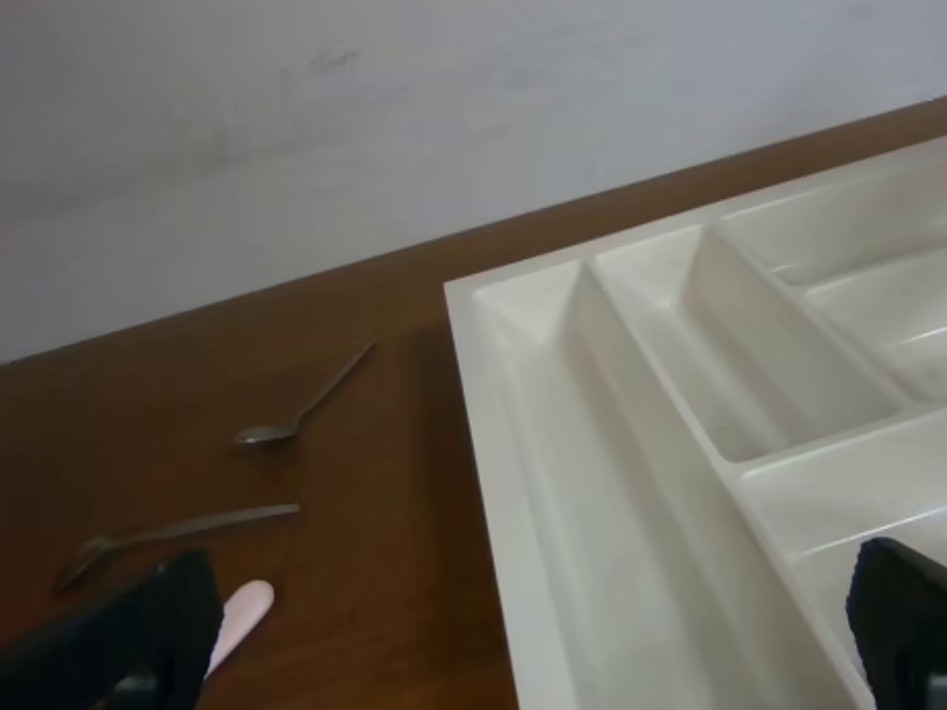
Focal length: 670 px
The tray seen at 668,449 — how far ahead of the fingertips along the approach axis? Tell me briefly.
0.179 m in the pointing direction.
What left-right shift would put the TCP in line with the tray? Tell me briefly.
0.058 m to the right, approximately.
how far forward along the gripper's pointing direction is the metal spoon seen at 270,433 relative to the finger tips
Tell me briefly.
0.282 m more.
Could you tell me how far to the left or right the metal spoon seen at 270,433 is from the fingers? Reply in plain English.
Roughly 0.171 m to the left for the metal spoon seen at 270,433.
